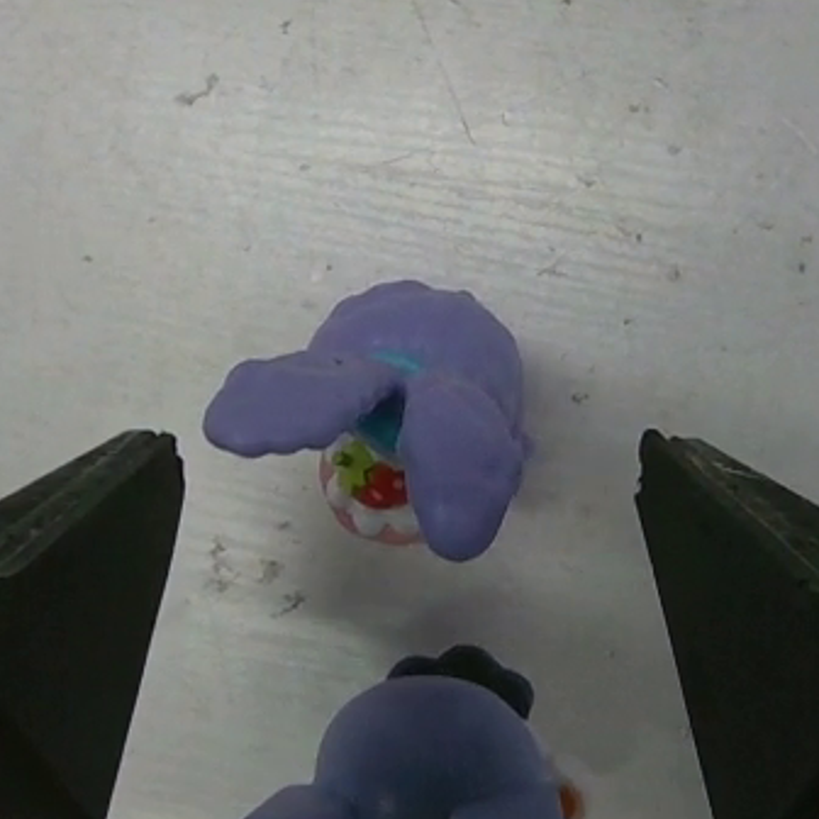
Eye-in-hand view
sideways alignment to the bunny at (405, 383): Right 0.002 m.
